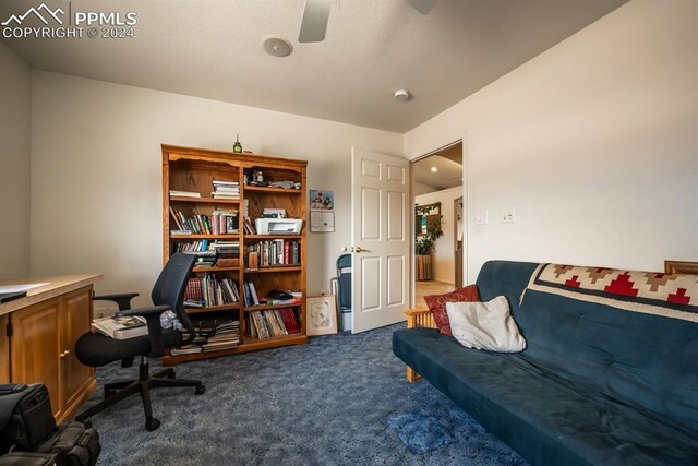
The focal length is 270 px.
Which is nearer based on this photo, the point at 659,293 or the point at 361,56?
the point at 659,293

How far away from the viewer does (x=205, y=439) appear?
1.42 m

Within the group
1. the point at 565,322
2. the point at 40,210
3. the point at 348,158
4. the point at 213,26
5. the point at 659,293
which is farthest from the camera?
the point at 348,158

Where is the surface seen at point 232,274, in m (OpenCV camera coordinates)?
(-1.16, 0.41, 2.75)

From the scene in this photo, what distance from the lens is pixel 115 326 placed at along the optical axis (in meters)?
1.63

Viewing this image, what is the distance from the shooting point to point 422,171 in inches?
249

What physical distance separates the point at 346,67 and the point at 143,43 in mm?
1465

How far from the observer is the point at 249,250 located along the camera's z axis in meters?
2.69

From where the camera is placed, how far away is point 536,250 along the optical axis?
209 centimetres

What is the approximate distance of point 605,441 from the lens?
0.90m

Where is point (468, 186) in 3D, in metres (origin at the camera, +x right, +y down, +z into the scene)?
(1.16, -0.46, 2.68)

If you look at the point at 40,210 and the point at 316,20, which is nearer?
the point at 316,20

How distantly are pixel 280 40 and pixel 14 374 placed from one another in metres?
2.30

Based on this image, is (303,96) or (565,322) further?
(303,96)

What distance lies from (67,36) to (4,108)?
70 cm

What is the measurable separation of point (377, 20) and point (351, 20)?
0.55 feet

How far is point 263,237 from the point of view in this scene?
8.86ft

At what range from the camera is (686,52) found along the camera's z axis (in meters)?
1.41

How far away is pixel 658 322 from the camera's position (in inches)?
47.9

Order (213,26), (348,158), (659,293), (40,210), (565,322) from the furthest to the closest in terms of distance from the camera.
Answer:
1. (348,158)
2. (40,210)
3. (213,26)
4. (565,322)
5. (659,293)

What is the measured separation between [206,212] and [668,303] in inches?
129

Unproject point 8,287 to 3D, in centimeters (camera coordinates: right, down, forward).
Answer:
(-171, 27, 138)

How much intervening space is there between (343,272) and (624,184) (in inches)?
98.4
